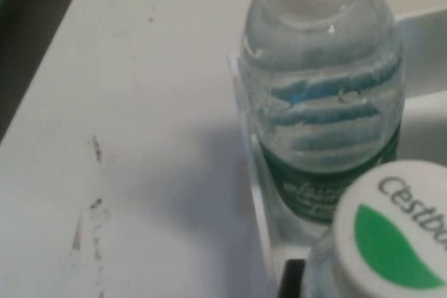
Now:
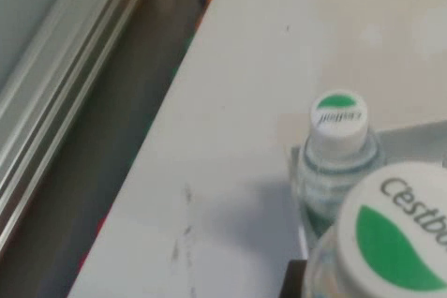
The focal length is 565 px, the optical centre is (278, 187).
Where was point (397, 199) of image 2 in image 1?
moved
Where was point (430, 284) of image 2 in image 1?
moved
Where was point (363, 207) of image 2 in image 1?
moved
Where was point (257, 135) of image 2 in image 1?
[197, 59]
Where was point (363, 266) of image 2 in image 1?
moved
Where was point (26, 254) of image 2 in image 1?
out of view
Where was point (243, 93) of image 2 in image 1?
[175, 0]
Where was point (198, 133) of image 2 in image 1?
[111, 61]
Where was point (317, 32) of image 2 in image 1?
out of view
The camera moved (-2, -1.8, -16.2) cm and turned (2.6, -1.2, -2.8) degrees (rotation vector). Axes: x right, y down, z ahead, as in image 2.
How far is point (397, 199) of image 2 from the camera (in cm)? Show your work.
In image 1: it moved, so can't triangulate
Estimated depth ≈ 12.9 cm
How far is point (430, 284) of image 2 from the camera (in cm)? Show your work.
In image 1: it moved, so can't triangulate
Estimated depth ≈ 11.6 cm
